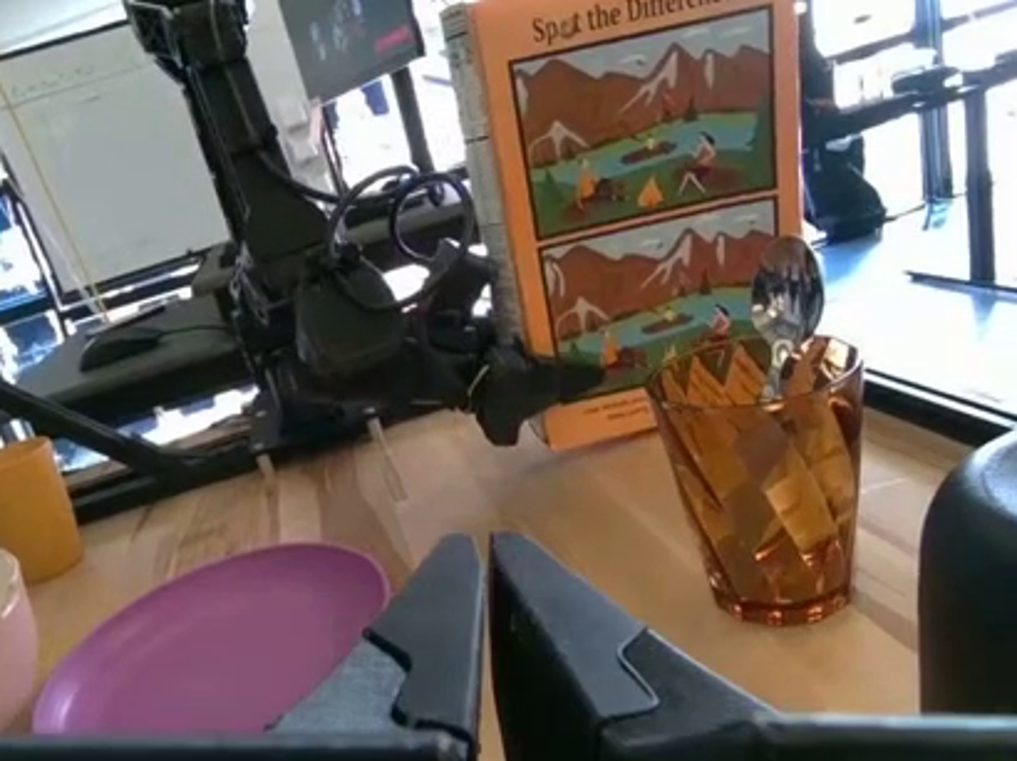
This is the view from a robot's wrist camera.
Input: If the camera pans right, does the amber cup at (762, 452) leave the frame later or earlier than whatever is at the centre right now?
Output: later
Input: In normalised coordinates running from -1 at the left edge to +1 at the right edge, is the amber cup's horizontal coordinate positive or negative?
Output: positive
